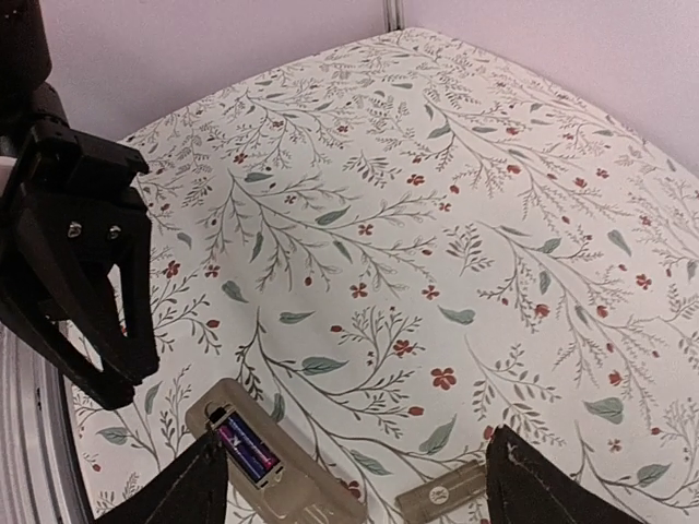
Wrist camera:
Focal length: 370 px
What's the camera depth reading for the point at (x=230, y=433)? I need it in cm. Reply in plain English. Answer: 20.6 cm from the camera.
Please determine how far apart the point at (x=357, y=24) and the point at (x=189, y=273) are. I need it in cm. Reply in plain English. Answer: approx 62.5 cm
Compare the depth of the point at (x=191, y=393) and the point at (x=25, y=273); which is closer to the camera? Reply in plain English. Answer: The point at (x=25, y=273) is the nearer one.
Find the depth of the point at (x=357, y=24). I need it in cm. Reply in plain English. Answer: Approximately 66.2 cm.
